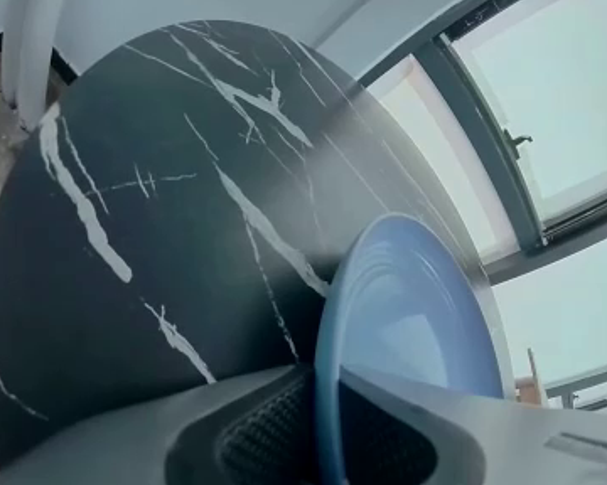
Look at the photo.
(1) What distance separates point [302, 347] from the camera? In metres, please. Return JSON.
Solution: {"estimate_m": 0.114}
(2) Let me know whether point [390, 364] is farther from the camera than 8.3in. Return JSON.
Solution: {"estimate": false}
